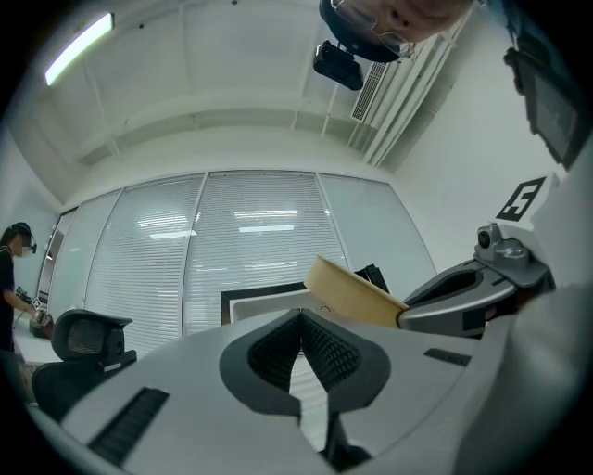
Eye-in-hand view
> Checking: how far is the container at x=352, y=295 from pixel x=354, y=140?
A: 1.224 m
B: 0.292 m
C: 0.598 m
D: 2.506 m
D
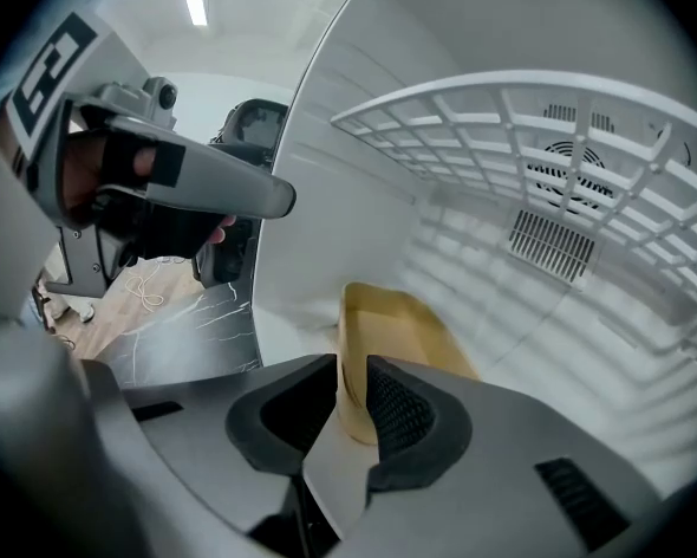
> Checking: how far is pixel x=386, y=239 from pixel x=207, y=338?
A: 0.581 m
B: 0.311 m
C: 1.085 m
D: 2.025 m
B
